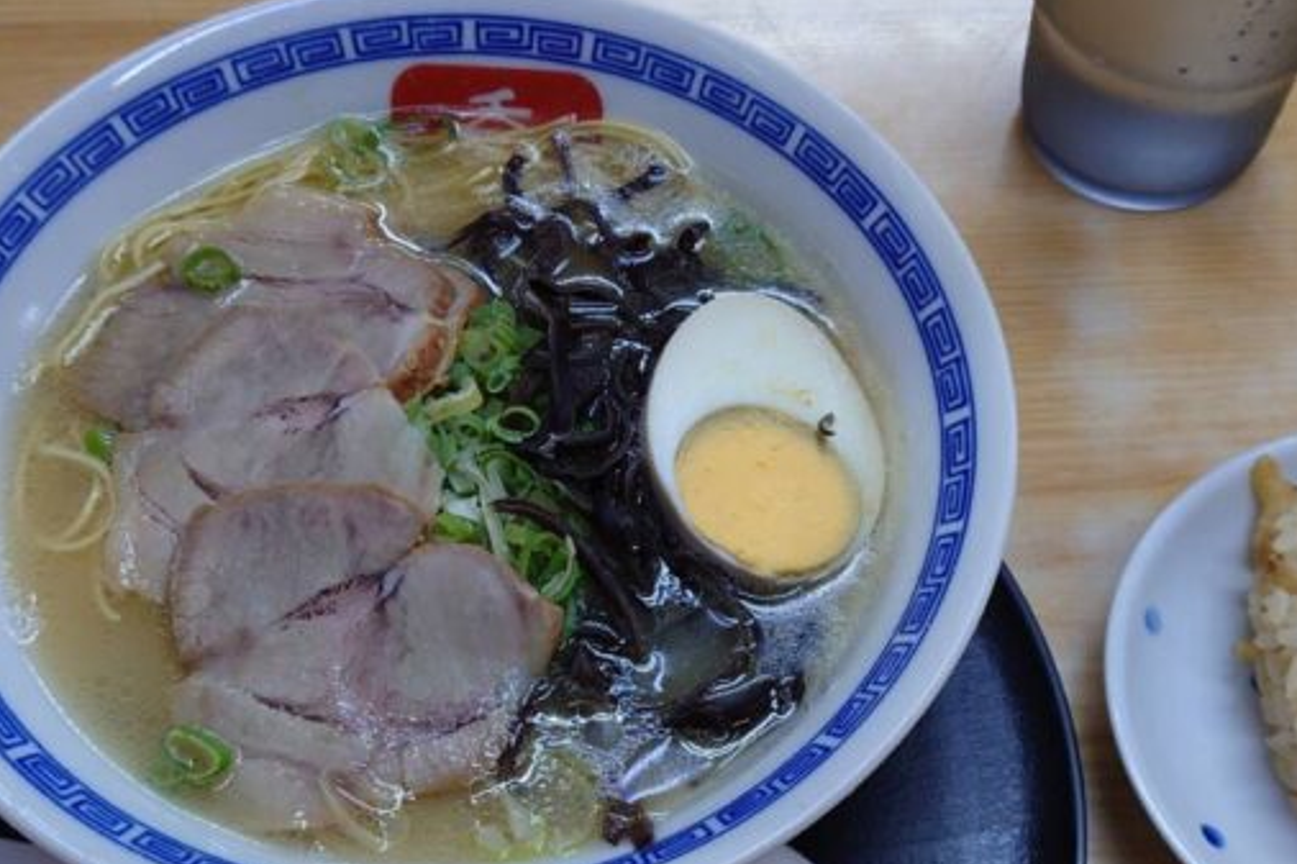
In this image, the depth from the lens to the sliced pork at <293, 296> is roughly 0.44 metres.
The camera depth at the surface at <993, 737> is 0.42 metres.
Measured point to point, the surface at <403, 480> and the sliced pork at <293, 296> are 0.05 metres apart.
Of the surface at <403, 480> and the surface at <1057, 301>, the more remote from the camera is the surface at <1057, 301>.
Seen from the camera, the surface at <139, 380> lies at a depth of 0.43 metres.
